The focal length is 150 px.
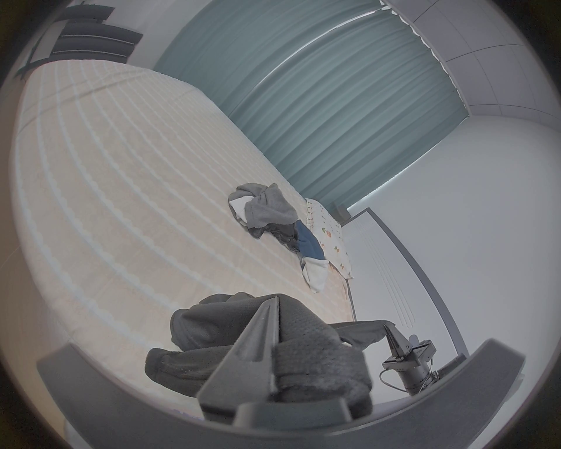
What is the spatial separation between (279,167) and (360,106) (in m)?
1.090

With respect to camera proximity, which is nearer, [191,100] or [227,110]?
[191,100]

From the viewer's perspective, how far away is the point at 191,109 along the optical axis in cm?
68.1

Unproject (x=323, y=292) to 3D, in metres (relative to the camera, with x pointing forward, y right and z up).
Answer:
(0.645, 0.197, -0.313)

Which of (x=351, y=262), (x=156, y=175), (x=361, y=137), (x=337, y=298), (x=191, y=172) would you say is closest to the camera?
(x=156, y=175)

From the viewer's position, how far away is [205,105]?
893 mm

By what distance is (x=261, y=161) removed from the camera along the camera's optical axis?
1100mm

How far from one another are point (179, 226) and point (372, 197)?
5.667 feet

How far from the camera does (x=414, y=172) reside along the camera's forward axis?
46.62 inches

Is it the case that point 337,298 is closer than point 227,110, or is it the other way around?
point 337,298

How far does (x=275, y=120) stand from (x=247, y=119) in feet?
1.017

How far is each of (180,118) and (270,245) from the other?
717 mm

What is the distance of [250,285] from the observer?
372mm

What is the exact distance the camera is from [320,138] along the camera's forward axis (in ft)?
4.633

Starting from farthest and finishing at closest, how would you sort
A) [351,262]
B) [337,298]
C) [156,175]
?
[351,262] → [337,298] → [156,175]

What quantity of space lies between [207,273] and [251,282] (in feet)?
0.411

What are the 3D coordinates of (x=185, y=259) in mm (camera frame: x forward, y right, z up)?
(278, -195, -73)

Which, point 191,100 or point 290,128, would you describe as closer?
point 191,100

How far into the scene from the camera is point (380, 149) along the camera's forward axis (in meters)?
1.348

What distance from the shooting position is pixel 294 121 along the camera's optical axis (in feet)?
4.489

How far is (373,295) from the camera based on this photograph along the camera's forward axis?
2.332 ft

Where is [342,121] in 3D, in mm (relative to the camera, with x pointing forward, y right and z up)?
(1288, 634, 1047)

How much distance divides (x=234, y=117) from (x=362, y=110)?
135.1 cm
